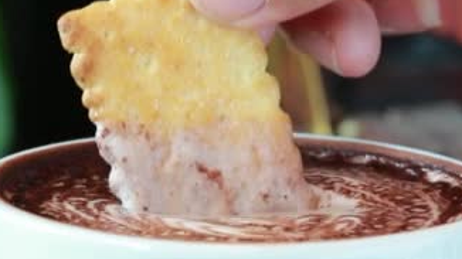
**Question:** Give the depth of the golden-brown cracker near (166, 61) relative to the camera. I need it in metres. Leave out the unit.
**Answer:** 0.321

